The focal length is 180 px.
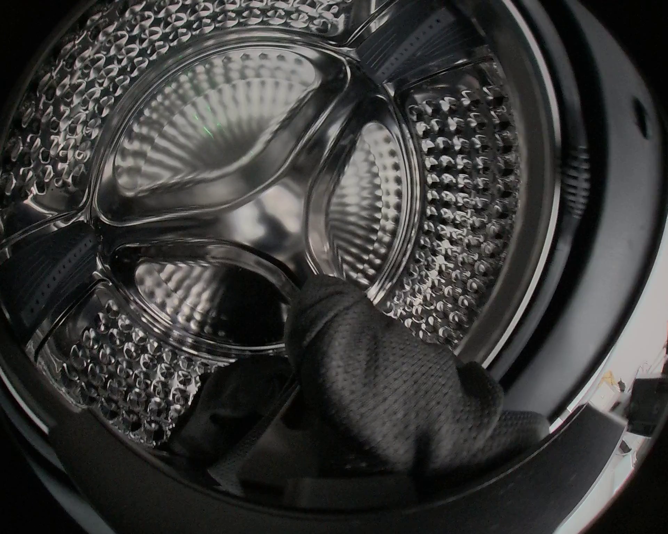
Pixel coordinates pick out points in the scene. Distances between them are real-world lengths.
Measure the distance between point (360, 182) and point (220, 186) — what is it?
178mm

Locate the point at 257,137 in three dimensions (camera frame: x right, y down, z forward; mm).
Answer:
(-81, -138, 159)

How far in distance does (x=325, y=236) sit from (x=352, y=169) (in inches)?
3.96

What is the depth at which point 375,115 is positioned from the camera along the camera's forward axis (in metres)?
0.213

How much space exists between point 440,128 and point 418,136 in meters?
0.046

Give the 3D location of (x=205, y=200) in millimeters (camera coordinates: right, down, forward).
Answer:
(-139, -72, 164)

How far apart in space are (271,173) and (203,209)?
0.085 metres

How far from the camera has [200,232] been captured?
0.176 metres

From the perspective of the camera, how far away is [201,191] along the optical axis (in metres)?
0.160

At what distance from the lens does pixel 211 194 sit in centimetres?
16.4

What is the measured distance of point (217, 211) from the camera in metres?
0.171

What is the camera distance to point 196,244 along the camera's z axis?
7.10 inches

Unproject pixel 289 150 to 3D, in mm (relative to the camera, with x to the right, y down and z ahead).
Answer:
(-49, -129, 175)

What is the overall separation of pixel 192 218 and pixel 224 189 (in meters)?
0.050

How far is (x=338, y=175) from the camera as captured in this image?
0.216m

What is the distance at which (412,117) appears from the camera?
21.2cm

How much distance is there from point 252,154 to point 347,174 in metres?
0.121

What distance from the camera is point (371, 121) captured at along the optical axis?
0.216 metres
